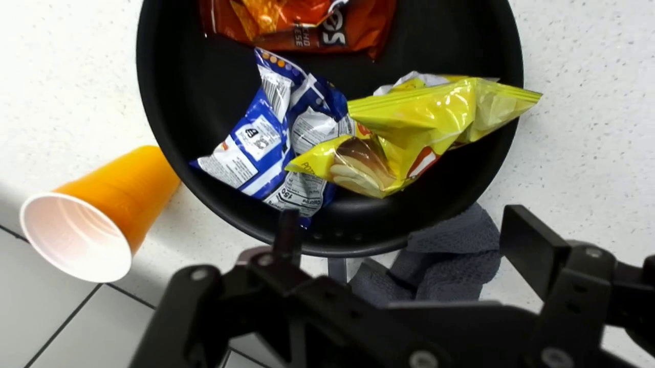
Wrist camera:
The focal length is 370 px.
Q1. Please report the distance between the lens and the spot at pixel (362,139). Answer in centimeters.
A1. Roughly 26.2 centimeters

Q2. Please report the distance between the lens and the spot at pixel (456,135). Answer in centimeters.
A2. Roughly 22.2 centimeters

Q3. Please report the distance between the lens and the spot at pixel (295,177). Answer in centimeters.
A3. Roughly 30.9 centimeters

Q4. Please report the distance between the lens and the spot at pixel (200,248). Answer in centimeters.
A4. Roughly 45.6 centimeters

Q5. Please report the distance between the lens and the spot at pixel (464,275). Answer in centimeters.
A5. Roughly 33.7 centimeters

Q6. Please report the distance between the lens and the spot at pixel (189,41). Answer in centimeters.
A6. Roughly 30.6 centimeters

